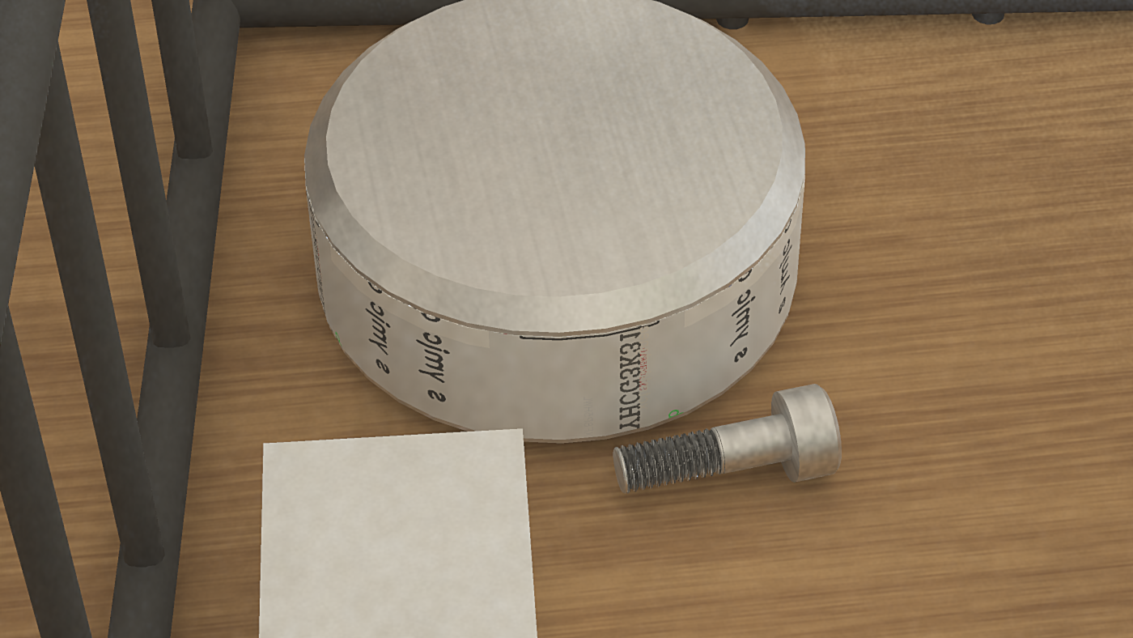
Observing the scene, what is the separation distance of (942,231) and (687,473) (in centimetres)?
7.9

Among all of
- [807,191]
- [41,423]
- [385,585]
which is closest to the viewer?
[385,585]

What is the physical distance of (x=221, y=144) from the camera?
18.20 inches

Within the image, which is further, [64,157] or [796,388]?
[796,388]

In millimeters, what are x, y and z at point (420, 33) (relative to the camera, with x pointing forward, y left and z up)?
(442, 26, 50)

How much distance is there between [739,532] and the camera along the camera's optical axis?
0.410m

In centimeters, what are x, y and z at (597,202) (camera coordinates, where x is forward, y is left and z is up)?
(41.3, -0.5, 1.9)

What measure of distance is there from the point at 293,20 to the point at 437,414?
0.107 meters

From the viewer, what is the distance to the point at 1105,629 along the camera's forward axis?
39.6cm

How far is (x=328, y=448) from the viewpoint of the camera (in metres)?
0.373

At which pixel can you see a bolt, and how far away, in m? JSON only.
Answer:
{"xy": [743, 445], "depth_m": 0.409}

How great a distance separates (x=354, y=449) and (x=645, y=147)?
82mm

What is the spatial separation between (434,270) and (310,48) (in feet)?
0.346

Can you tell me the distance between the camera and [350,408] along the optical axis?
42.9 cm

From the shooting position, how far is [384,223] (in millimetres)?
410

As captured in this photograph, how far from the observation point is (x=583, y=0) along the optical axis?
448mm

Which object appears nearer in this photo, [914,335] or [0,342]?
[0,342]

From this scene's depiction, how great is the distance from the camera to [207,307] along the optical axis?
437 mm
